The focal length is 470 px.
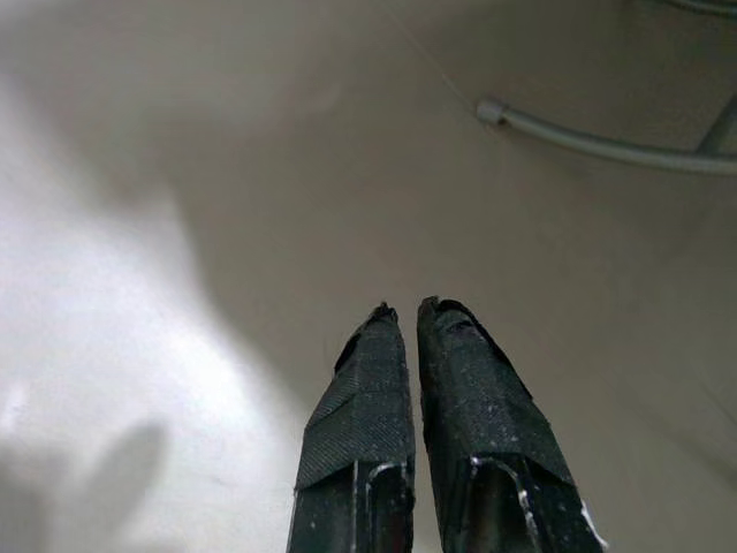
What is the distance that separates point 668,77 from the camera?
0.793m

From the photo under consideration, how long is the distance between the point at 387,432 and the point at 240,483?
1.080 ft

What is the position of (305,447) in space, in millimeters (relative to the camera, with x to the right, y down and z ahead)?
(-9, 24, 67)

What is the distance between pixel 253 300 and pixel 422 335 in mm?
320

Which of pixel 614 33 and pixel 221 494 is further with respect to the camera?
pixel 614 33

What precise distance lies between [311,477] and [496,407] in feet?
0.088

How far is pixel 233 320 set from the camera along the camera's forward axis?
1.256ft

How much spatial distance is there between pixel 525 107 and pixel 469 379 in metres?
0.604

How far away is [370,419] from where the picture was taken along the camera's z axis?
6.6 centimetres

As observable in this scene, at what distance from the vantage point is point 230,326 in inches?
15.01

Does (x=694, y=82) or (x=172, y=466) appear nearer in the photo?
(x=172, y=466)

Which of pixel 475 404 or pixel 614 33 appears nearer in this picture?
pixel 475 404

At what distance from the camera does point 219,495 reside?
342 mm

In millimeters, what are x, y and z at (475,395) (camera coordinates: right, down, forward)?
(15, 17, 68)

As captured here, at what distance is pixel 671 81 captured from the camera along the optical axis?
79.3 cm

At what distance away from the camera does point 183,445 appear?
344 millimetres

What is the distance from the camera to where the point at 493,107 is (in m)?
0.556

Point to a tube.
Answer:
(599, 139)
